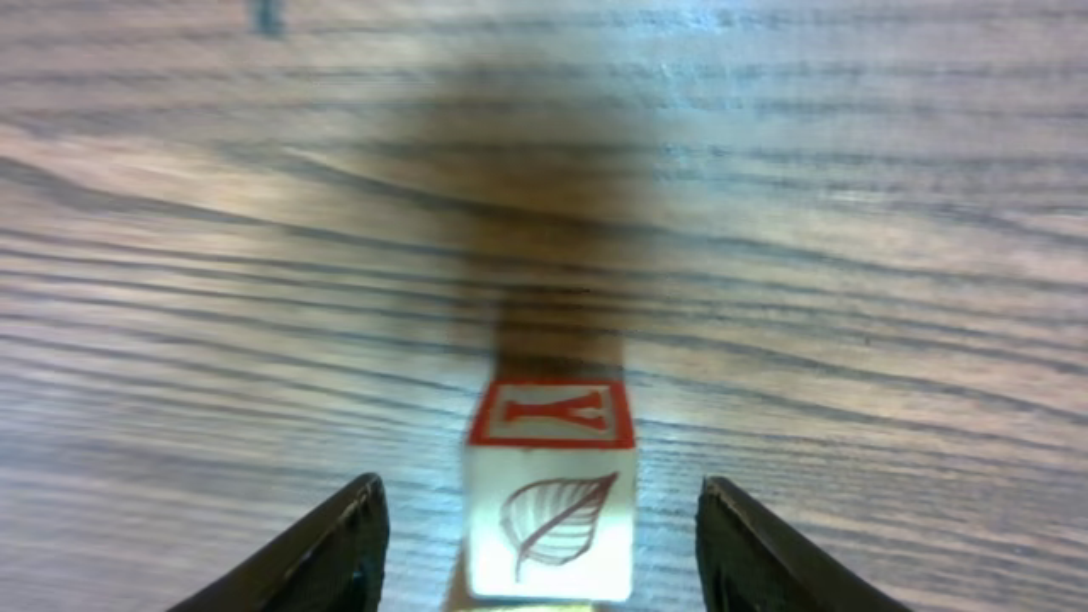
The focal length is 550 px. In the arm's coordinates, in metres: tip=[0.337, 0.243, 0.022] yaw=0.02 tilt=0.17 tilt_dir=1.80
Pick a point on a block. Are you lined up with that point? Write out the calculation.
Block: at (549, 449)
Spot straight below the gripper: (538, 505)
Offset right in the image ≈ 0.002 m
Offset up in the image ≈ 0.011 m
Image right, in the arm's axes = (cos(yaw), sin(yaw)) = (cos(0.02), sin(0.02)) = (1.000, 0.020)
Image up, in the arm's axes = (-sin(yaw), cos(yaw)) = (-0.020, 1.000)
Move = offset right · image right + offset up · image up = 0.002 · (1.000, 0.020) + 0.011 · (-0.020, 1.000) = (0.002, 0.011) m
Goal = tip + move = (0.337, 0.243) + (0.002, 0.011) = (0.339, 0.254) m
Length of the move = √(0.002² + 0.011²) = 0.011 m
Lined up (within 0.02 m)? 0.011 < 0.02, so yes
